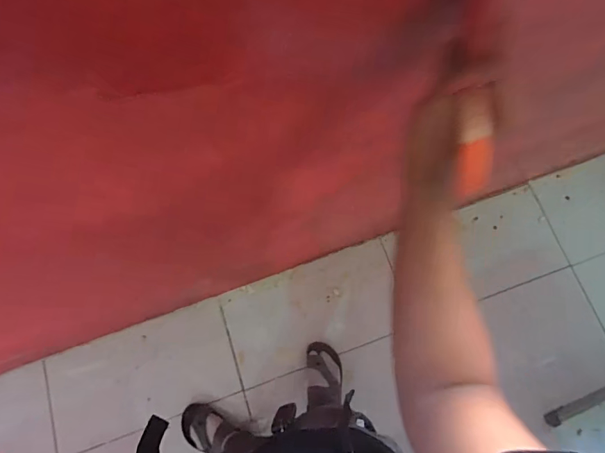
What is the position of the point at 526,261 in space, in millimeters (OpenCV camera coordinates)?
(797, 123, 1385)

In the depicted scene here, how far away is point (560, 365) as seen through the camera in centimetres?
128.0

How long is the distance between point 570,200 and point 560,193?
0.127 feet

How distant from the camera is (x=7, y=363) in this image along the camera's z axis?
4.649ft

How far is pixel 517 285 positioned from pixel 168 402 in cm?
122.9

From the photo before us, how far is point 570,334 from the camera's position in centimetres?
128.7

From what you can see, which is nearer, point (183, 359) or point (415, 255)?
point (415, 255)

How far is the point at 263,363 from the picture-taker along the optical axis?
1.374 metres

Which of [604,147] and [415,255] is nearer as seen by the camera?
[415,255]

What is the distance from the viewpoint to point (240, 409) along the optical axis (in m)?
1.329

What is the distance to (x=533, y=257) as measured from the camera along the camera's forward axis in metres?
1.376

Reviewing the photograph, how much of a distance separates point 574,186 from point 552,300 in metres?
0.401

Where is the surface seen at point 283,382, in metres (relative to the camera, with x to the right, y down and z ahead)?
(-0.057, 0.501, 1.363)

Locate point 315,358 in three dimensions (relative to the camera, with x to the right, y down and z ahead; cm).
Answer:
(4.3, 39.5, 125.9)

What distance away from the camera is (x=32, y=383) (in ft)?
4.665

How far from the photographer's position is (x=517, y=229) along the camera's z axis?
138.0 centimetres

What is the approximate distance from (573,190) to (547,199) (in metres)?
0.097

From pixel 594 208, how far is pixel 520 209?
0.255m

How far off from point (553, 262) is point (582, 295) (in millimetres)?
131

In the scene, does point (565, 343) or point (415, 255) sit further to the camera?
point (565, 343)

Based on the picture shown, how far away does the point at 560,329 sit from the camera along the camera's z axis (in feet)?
4.288
